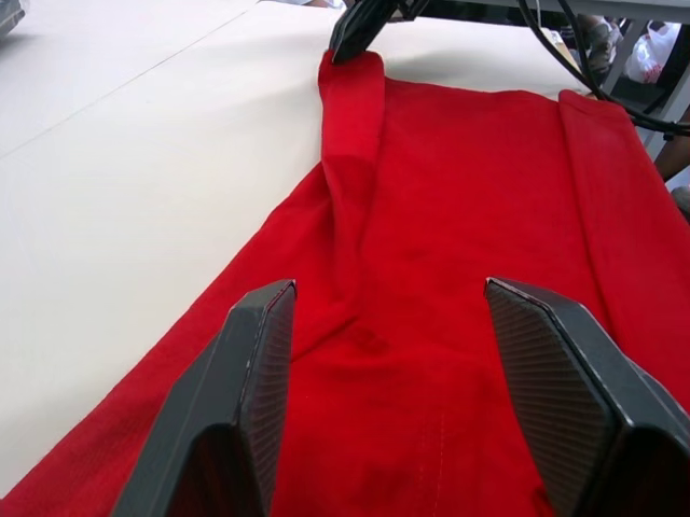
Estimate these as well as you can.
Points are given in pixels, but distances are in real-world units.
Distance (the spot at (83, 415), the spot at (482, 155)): 9.6 inches
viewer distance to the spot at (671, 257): 7.7 inches
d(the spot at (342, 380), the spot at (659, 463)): 3.6 inches
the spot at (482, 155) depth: 10.5 inches
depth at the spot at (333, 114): 11.6 inches
